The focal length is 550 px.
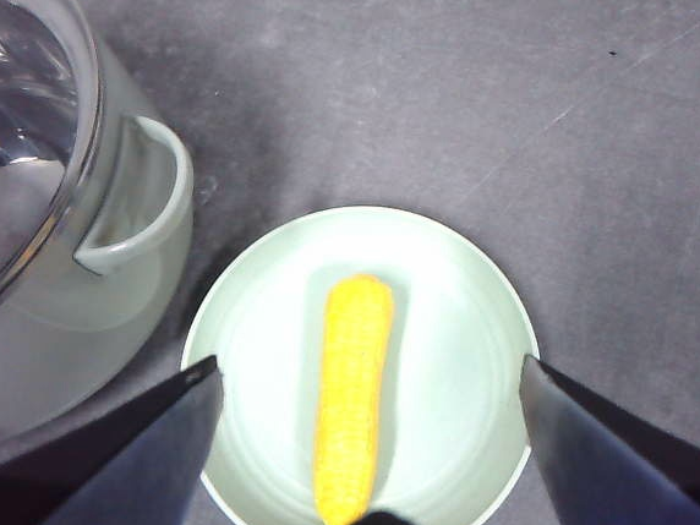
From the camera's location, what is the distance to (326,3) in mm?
443

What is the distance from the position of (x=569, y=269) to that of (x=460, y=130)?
0.125 metres

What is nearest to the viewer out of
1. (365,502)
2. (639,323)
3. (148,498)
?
(148,498)

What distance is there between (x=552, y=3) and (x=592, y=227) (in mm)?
193

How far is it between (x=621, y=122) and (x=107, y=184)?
33.5 cm

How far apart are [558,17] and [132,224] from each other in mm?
353

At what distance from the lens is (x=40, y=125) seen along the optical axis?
36.7 cm

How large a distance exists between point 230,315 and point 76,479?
10.38 inches

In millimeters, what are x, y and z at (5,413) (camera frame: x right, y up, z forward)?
(-163, -71, 269)

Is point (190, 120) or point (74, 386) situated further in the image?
point (190, 120)

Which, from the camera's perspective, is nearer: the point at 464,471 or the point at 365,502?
the point at 365,502

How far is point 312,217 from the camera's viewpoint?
0.346m

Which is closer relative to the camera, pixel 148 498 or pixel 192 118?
pixel 148 498

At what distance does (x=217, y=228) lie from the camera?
0.377m

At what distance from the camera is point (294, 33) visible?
434 mm

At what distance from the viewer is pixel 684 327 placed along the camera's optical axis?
33.2cm

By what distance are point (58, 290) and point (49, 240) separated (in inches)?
1.02

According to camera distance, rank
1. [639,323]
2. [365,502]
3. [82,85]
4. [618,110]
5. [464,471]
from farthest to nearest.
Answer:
[618,110]
[639,323]
[464,471]
[365,502]
[82,85]

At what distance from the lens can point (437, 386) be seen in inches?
12.84

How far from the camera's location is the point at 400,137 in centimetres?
39.3

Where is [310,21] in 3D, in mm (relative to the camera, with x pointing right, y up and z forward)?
(-31, 190, 437)

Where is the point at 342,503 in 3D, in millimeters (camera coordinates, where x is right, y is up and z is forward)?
(-4, -122, 279)

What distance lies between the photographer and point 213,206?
382 millimetres
